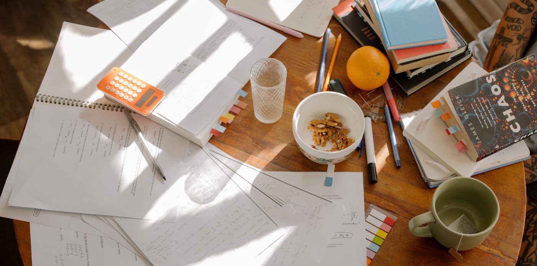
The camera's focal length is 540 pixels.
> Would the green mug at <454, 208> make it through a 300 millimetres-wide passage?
Yes.
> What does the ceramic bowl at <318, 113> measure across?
Approximately 106 millimetres.
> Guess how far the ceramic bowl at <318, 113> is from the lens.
Approximately 810 millimetres.
